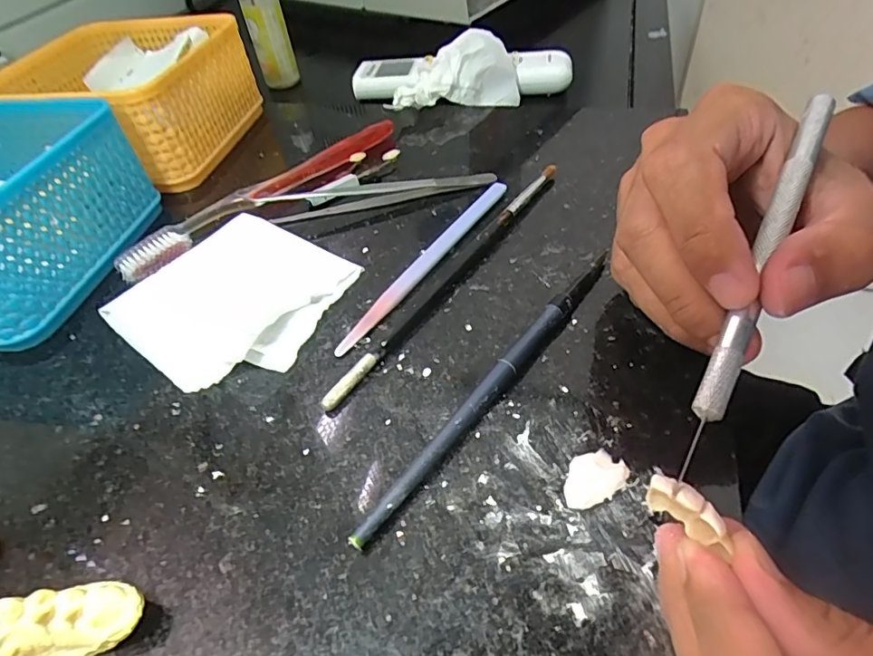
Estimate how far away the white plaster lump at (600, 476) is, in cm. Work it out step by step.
Edge pixels: (565, 479), (628, 479)
Actual span across the line of sight ≈ 2.1 cm
Span in pixels = 628 − 565 = 63 px
Focal length ≈ 520 px
Depth = focal length × actual span ÷ span in pixels = 520 × 2.1 ÷ 63 = 17.3 cm
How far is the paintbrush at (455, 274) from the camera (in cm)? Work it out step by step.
Edge pixels: (555, 170), (324, 411)
Actual span across the line of sight ≈ 16.0 cm
Span in pixels = √((555 − 324)² + (411 − 170)²) = 334 px
Depth = focal length × actual span ÷ span in pixels = 520 × 16.0 ÷ 334 = 24.9 cm
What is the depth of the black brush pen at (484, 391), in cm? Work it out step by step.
Edge pixels: (606, 257), (353, 547)
Actual span across the line of sight ≈ 14.9 cm
Span in pixels = √((606 − 353)² + (547 − 257)²) = 385 px
Depth = focal length × actual span ÷ span in pixels = 520 × 14.9 ÷ 385 = 20.1 cm
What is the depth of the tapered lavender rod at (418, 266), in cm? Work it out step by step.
Edge pixels: (502, 183), (335, 356)
Actual span across the line of sight ≈ 11.9 cm
Span in pixels = √((502 − 335)² + (356 − 183)²) = 240 px
Depth = focal length × actual span ÷ span in pixels = 520 × 11.9 ÷ 240 = 25.8 cm
